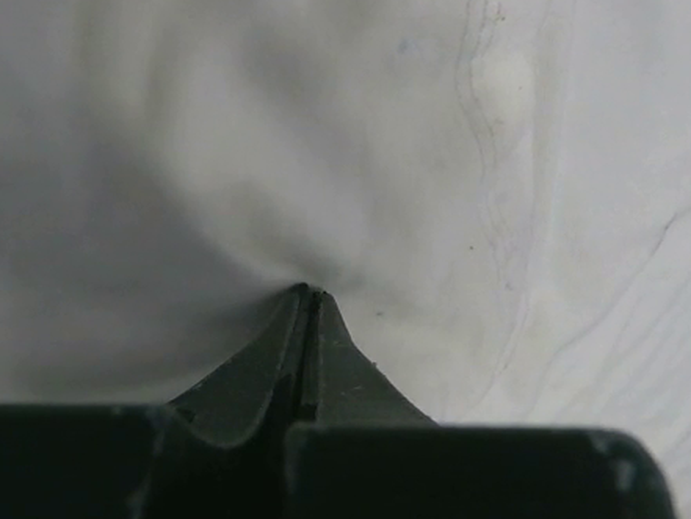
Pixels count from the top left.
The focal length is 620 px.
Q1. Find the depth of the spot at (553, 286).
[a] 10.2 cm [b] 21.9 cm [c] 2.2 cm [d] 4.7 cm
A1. [b] 21.9 cm

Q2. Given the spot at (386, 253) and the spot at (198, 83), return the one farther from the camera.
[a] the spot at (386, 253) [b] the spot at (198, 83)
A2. [a] the spot at (386, 253)

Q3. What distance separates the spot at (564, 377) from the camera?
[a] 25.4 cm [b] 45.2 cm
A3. [a] 25.4 cm

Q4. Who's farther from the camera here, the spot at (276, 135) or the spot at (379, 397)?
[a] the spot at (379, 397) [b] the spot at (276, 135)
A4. [b] the spot at (276, 135)

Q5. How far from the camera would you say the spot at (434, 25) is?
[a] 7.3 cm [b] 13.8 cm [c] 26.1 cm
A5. [b] 13.8 cm

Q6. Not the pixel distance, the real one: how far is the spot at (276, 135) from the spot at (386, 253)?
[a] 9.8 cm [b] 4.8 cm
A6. [b] 4.8 cm

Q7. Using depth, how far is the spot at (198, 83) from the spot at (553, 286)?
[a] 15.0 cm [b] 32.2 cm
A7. [a] 15.0 cm

